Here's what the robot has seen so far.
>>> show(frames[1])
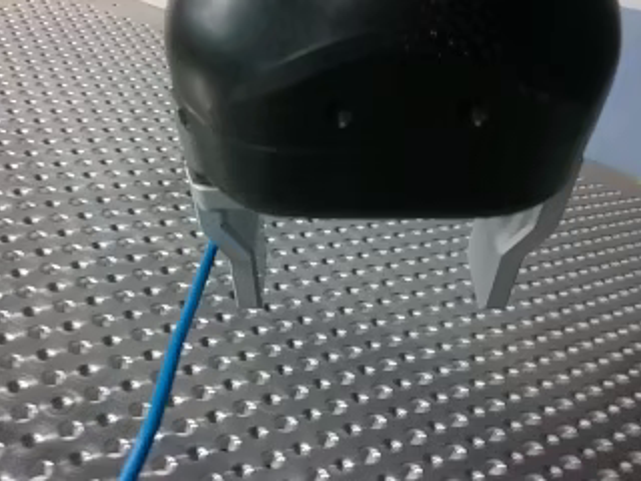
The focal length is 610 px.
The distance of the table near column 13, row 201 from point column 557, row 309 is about 347mm.
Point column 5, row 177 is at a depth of 365mm.
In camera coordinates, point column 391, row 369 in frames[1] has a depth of 327mm.
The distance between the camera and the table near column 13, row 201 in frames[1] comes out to 349mm.
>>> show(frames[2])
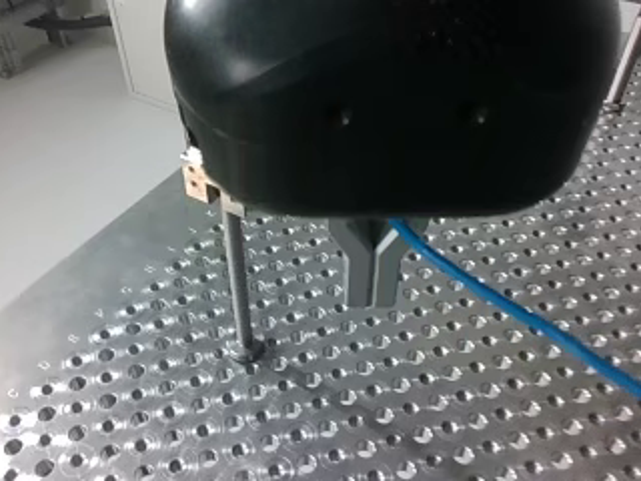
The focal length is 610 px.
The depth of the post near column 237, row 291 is 288mm.
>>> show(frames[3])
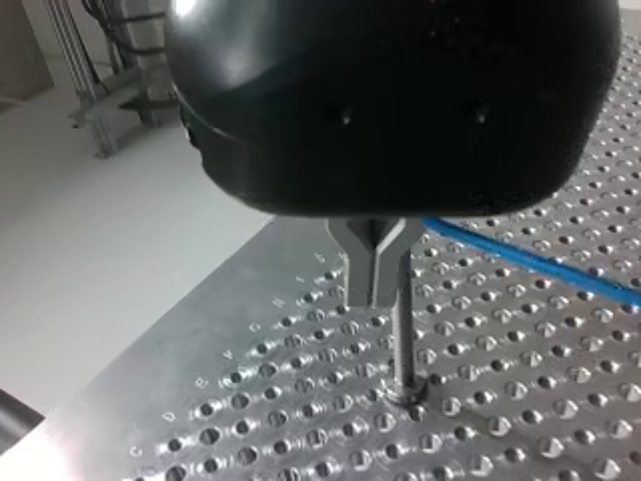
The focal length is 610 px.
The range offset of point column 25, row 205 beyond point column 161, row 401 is 1525mm.
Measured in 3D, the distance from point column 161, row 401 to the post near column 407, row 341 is 114mm.
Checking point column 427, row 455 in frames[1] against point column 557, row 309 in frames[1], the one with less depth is point column 427, row 455 in frames[1].
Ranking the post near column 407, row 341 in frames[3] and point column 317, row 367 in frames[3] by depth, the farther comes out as point column 317, row 367 in frames[3].
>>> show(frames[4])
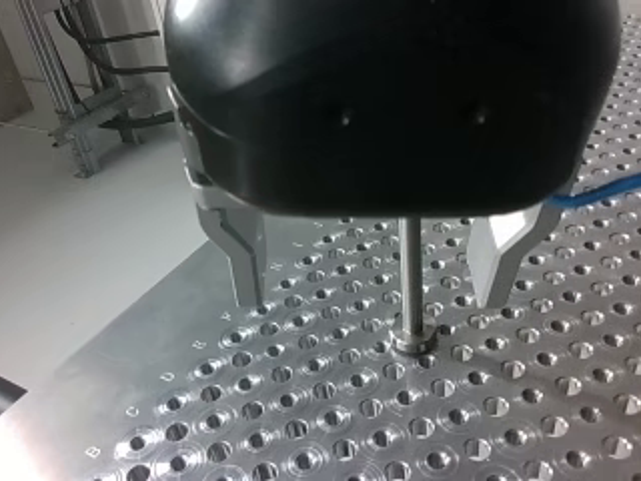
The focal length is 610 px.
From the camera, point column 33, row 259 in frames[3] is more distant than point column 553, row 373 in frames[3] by 1317mm.
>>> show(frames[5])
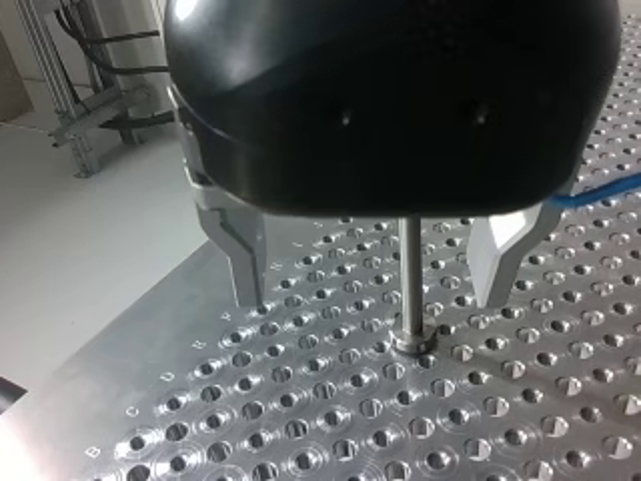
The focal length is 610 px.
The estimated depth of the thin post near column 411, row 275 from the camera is 228mm.
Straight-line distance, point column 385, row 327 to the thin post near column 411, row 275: 39mm.
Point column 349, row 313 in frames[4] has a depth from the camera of 268mm.
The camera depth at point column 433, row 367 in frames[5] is 237mm.
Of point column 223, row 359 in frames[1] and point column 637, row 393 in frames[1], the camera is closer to point column 223, row 359 in frames[1].
